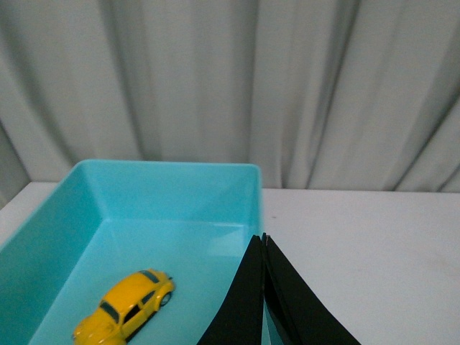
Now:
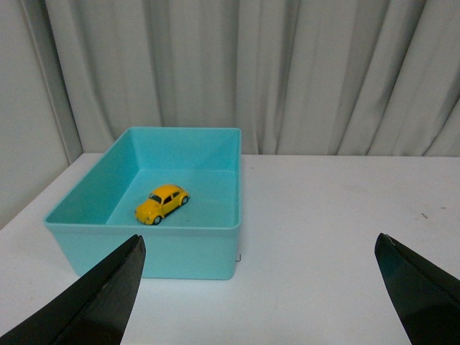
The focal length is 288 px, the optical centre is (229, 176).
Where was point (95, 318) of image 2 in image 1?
on the gripper
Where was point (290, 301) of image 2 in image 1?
out of view
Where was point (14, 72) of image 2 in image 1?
out of view
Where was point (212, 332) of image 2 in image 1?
out of view
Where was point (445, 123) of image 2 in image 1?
out of view
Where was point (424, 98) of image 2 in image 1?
out of view
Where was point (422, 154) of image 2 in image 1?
out of view
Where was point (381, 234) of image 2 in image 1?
on the gripper
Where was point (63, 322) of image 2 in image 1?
on the gripper
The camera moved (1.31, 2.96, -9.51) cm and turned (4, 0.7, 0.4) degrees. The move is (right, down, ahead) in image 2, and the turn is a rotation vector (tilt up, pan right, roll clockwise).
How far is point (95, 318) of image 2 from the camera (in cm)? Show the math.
In image 1: it moves with the camera, so can't triangulate
Depth ≈ 7.1 cm
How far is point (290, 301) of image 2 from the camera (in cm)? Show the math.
In image 1: out of view, so can't triangulate
Depth ≈ 36.5 cm
